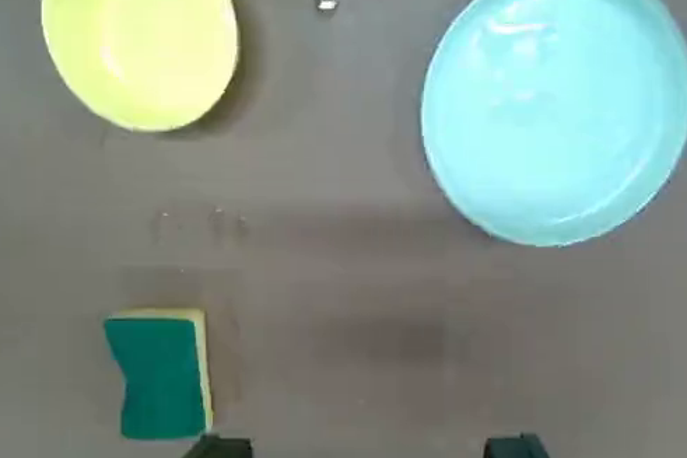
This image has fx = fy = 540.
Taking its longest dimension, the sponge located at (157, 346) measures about eleven centimetres.
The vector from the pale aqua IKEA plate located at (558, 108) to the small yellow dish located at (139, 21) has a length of twenty-nine centimetres.
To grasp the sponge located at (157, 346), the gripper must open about six centimetres.
